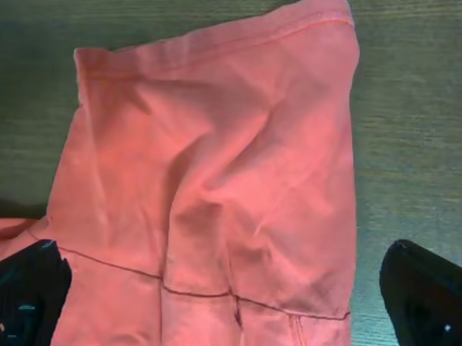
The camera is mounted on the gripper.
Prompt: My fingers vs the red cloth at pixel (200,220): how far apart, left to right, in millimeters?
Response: Left by 14mm.

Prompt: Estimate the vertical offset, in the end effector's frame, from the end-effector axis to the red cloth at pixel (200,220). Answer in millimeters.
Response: Down by 41mm.

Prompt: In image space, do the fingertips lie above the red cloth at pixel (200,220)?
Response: No.

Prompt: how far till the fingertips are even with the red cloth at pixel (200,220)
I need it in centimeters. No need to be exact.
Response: 10cm.

